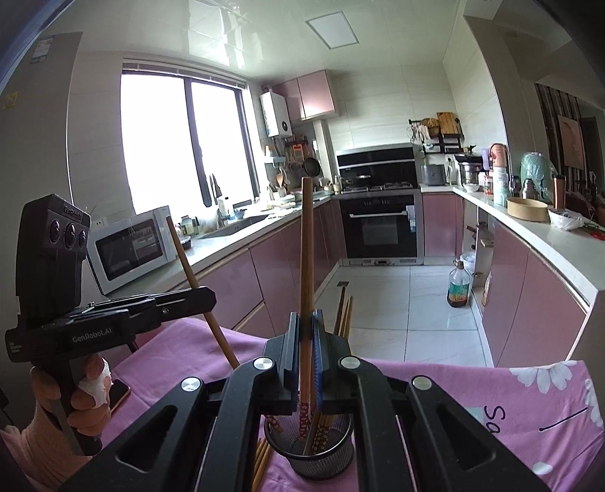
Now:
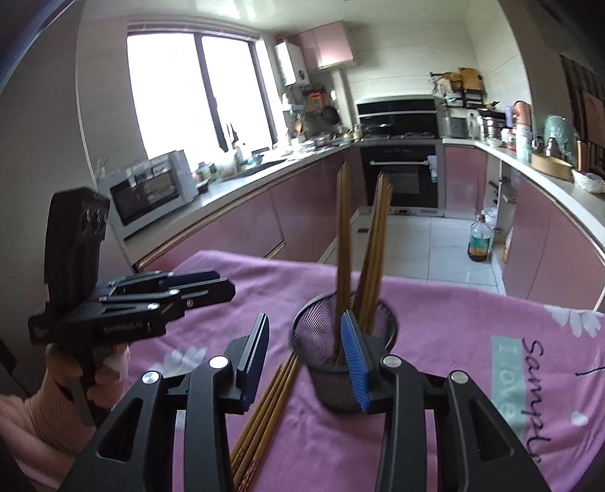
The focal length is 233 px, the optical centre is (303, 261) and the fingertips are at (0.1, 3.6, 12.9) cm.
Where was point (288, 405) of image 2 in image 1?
[268, 472]
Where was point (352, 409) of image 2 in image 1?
[325, 476]
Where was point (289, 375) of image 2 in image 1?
[265, 451]
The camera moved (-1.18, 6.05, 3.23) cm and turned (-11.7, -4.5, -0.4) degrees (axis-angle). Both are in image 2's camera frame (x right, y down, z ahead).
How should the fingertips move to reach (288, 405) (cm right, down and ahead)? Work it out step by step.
Same point in image 1: (268, 472)
Lens distortion: too large to triangulate
Depth by eye ≈ 21.5 cm
Right of the camera ≈ -1.6 cm
Down from the camera ≈ 15.5 cm
Offset = (right, down, depth) - fingertips = (-1.6, 15.5, 21.5) - (0.1, 3.6, 12.9) = (-1.7, 11.9, 8.6) cm
Between the fingers? no
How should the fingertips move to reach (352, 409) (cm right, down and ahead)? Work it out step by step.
Same point in image 1: (325, 476)
Lens distortion: too large to triangulate
Depth by eye ≈ 18.9 cm
Right of the camera ≈ 4.8 cm
Down from the camera ≈ 14.3 cm
Offset = (right, down, depth) - fingertips = (4.8, 14.3, 18.9) - (0.1, 3.6, 12.9) = (4.7, 10.7, 6.0) cm
Between the fingers? no
